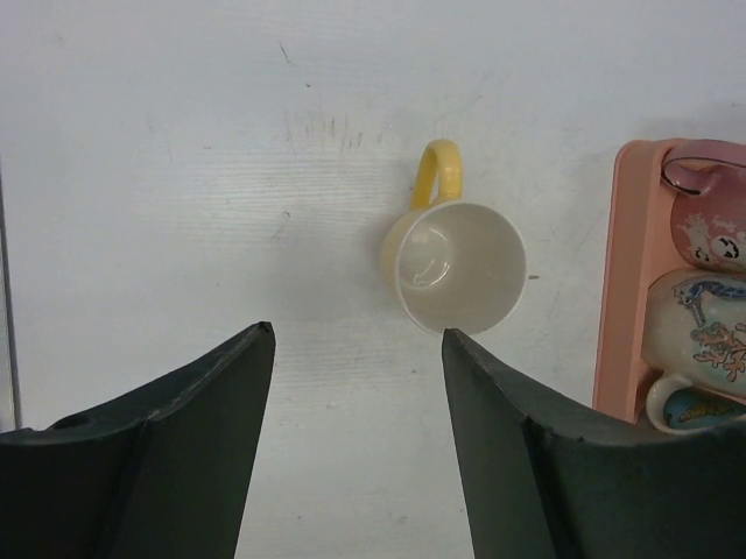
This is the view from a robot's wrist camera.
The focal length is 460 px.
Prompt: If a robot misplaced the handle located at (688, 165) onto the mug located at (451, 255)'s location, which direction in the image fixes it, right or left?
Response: right

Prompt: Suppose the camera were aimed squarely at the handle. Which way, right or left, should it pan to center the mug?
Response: left

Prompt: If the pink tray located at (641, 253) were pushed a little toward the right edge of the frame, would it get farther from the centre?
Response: yes

